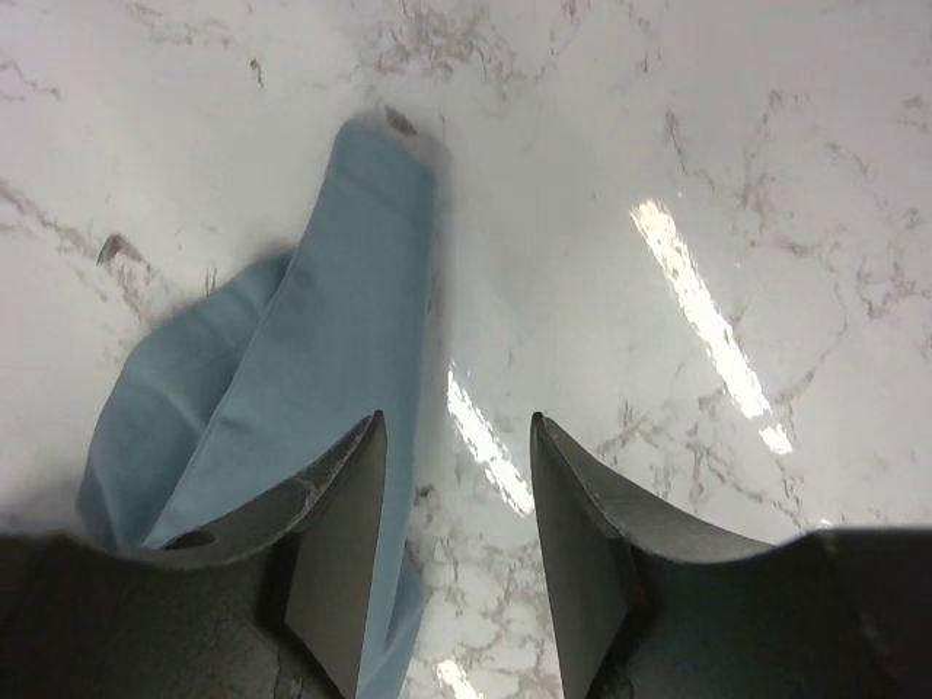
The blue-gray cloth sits 8.7 in from the camera.
